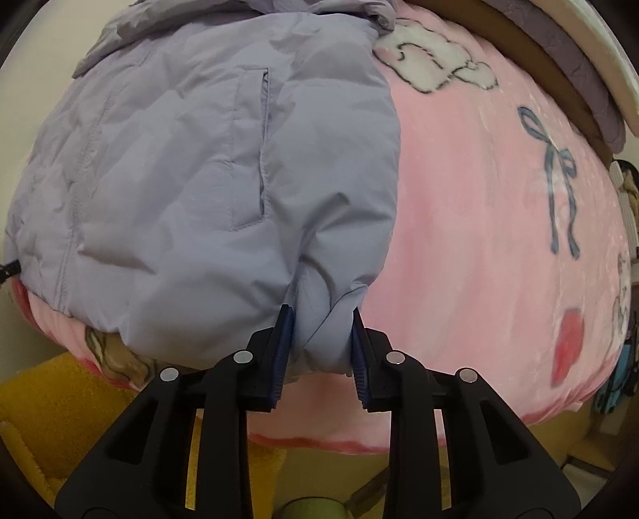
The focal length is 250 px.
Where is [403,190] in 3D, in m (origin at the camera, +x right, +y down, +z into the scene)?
(0.057, -0.041, 0.153)

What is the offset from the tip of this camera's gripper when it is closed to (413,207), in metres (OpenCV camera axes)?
(0.061, -0.066, 0.021)

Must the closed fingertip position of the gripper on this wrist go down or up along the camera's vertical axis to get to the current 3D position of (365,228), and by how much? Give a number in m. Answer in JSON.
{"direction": "up", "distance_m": 0.048}

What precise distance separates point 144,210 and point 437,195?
0.19 meters

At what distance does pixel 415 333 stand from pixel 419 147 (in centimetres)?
13.1

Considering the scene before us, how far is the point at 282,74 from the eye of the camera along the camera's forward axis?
5.37 inches

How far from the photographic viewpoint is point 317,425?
12.7 cm

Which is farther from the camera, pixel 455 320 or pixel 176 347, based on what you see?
pixel 455 320

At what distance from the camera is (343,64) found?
132 millimetres

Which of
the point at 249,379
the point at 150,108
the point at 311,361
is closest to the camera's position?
the point at 249,379

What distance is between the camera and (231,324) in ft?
0.37

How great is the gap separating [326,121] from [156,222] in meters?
0.11

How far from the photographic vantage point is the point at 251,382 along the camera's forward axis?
6.8cm

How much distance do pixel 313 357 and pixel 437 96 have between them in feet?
0.76

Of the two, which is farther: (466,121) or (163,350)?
(466,121)

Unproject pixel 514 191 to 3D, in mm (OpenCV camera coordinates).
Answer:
(168, -52, 156)

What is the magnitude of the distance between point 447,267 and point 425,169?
7.0 cm

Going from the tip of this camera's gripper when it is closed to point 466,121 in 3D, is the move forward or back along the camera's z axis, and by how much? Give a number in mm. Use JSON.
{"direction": "forward", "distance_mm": 40}

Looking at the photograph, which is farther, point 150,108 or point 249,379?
point 150,108

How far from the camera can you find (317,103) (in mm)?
124

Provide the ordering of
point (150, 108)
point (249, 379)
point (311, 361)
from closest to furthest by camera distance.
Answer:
point (249, 379) → point (311, 361) → point (150, 108)

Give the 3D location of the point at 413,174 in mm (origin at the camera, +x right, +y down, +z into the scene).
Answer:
(67, -54, 155)

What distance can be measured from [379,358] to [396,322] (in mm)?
63

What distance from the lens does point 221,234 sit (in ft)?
0.37

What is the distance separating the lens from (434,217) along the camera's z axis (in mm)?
150

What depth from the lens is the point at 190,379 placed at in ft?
0.21

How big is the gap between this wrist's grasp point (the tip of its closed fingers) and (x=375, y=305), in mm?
34
